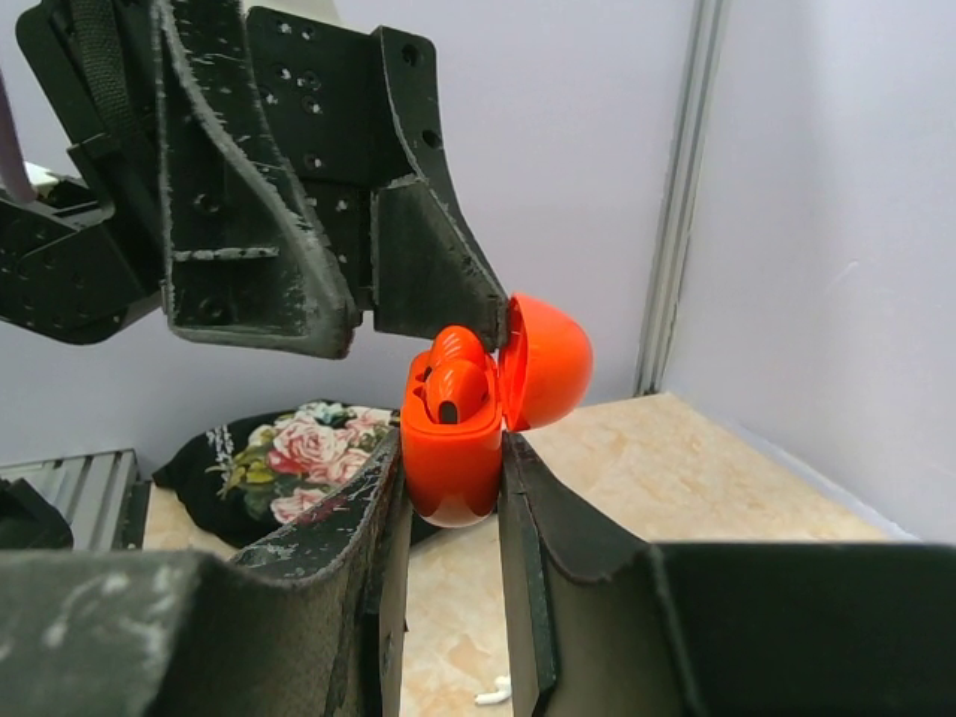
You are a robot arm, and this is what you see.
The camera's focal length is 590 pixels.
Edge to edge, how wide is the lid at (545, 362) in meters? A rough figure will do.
approx. 0.02 m
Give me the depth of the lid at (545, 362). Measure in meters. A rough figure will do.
approx. 0.11 m
